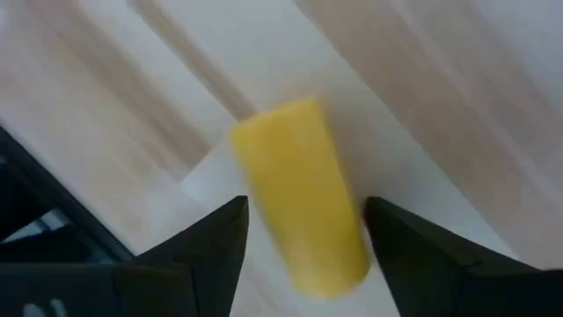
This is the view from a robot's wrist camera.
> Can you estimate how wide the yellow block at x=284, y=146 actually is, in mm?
Something like 31 mm.
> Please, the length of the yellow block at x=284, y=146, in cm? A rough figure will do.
7 cm, roughly.
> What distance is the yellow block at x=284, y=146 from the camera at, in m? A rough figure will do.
Maybe 0.09 m.
